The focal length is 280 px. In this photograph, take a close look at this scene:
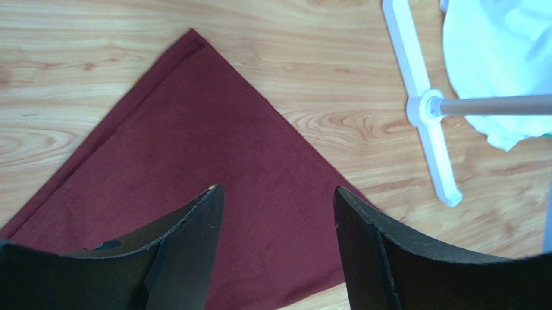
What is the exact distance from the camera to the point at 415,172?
1.546 feet

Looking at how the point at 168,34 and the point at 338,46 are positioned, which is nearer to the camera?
the point at 168,34

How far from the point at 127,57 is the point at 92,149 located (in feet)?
0.316

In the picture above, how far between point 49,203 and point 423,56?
524 mm

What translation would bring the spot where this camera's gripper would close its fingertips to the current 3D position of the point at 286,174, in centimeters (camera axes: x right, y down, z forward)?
(0.9, 0.2, 21.6)

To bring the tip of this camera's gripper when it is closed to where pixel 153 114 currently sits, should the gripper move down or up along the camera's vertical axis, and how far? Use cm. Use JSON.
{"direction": "up", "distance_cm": 6.4}

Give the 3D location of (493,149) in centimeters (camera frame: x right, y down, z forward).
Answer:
(43.0, -1.7, 55.9)

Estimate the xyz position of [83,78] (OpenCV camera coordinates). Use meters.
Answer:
(-0.185, -0.075, 0.260)

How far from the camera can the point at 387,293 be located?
7.6 centimetres

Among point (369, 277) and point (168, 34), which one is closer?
point (369, 277)

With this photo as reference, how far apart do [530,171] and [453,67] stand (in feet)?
1.215

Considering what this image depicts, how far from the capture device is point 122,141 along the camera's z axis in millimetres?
280

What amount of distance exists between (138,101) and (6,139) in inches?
4.38

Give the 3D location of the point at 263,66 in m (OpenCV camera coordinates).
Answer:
(-0.020, -0.109, 0.334)

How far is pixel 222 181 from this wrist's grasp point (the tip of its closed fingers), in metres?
0.193

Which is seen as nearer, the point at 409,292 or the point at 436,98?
the point at 409,292

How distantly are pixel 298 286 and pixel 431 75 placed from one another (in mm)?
394

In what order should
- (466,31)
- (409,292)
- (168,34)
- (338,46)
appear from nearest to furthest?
1. (409,292)
2. (168,34)
3. (338,46)
4. (466,31)

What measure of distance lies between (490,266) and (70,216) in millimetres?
331

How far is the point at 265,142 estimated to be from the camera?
0.347 meters

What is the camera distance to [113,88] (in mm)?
272

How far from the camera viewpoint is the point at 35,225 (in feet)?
0.850

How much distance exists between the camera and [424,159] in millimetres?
476

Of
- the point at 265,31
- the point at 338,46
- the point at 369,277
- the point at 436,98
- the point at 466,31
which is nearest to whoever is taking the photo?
the point at 369,277

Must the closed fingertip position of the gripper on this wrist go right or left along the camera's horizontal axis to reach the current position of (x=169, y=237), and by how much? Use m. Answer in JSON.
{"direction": "left", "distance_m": 0.031}

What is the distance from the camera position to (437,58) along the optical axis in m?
0.457

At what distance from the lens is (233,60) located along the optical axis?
1.043 feet
